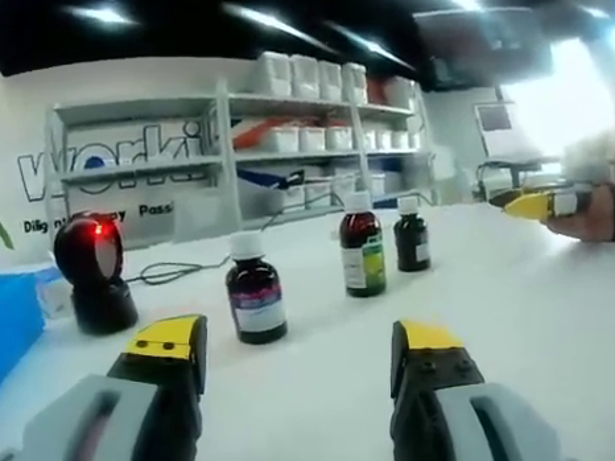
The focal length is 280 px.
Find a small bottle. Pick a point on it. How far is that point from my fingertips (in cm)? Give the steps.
Where the fingertips would meet: pixel (286, 316), depth ≈ 12.4 cm
Small bottle: pixel (252, 282), depth ≈ 22.1 cm
Forward = object depth − fingertip depth = 22.1 − 12.4 = 9.7 cm
Right of the fingertips ≈ -2.9 cm
Down from the fingertips ≈ 1.0 cm
Straight-line distance = √(forward² + right² + down²) = √(9.7² + (-2.9)² + 1.0²) = 10.2 cm
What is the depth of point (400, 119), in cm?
376.4
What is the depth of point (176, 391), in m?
0.062
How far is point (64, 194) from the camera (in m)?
1.853
